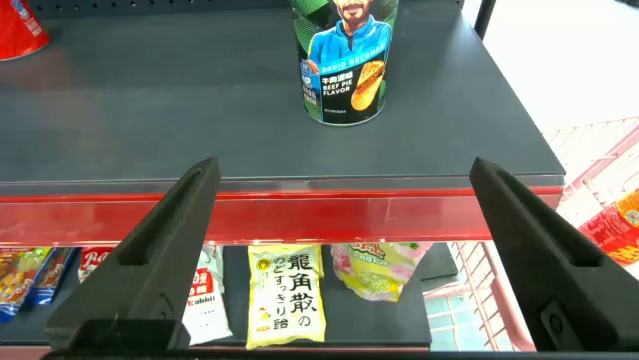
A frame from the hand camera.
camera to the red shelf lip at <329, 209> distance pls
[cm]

20.1 cm.

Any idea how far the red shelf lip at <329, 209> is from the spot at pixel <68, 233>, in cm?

17.3 cm.

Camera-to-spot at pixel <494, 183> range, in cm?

10.7 cm.

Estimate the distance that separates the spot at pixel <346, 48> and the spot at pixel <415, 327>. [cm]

49.0 cm.

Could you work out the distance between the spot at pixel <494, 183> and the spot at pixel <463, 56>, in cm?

23.7 cm.

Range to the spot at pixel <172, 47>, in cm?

34.2 cm.

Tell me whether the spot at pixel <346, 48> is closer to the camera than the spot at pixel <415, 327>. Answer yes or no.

Yes.

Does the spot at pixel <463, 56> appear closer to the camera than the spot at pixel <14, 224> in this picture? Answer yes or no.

No.

